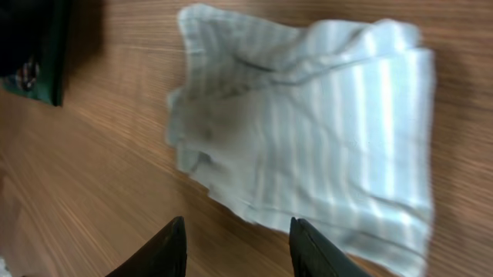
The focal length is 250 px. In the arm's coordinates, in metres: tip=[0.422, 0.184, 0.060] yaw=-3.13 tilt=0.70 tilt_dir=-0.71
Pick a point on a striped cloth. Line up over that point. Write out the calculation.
Striped cloth: pixel (298, 134)
Going straight down, the gripper lands at: (286, 205)
Gap right in the image ≈ 0.006 m
Gap up in the image ≈ 0.038 m
Image right, in the arm's axes = (cos(yaw), sin(yaw)) = (cos(-3.13), sin(-3.13)) = (-1.000, -0.012)
Image up, in the arm's axes = (-sin(yaw), cos(yaw)) = (0.012, -1.000)
Move = gap right * image right + gap up * image up = 0.006 * (-1.000, -0.012) + 0.038 * (0.012, -1.000) = (-0.006, -0.038) m
Goal = tip + move = (0.422, 0.184) + (-0.006, -0.038) = (0.416, 0.146) m
Distance to move = sqrt((-0.006)^2 + (-0.038)^2) = 0.038 m
Lined up to begin with (within 0.02 m)? 0.038 >= 0.02, so no
